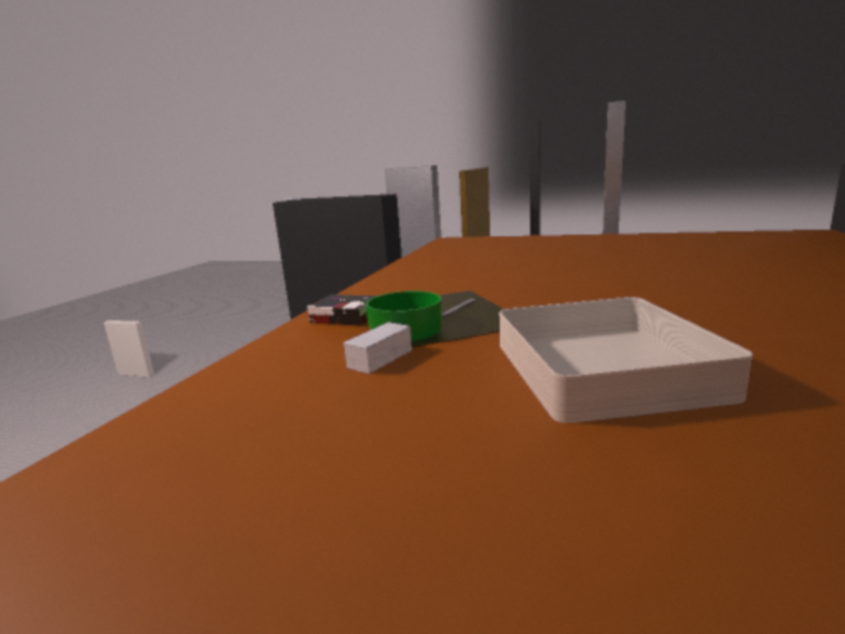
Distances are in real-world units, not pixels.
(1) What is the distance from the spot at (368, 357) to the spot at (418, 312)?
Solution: 5.0 inches.
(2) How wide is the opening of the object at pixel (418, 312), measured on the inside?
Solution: 4.5 inches.
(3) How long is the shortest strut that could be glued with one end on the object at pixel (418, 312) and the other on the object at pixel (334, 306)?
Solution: 1.0 inches.
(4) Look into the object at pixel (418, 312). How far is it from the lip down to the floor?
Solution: 1.7 inches.
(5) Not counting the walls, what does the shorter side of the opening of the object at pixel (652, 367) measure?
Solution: 8.0 inches.
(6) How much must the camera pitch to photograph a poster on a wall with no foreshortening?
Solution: 17°.
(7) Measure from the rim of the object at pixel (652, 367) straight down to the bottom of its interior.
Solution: 1.9 inches.
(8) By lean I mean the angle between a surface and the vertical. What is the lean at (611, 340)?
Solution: 90°.
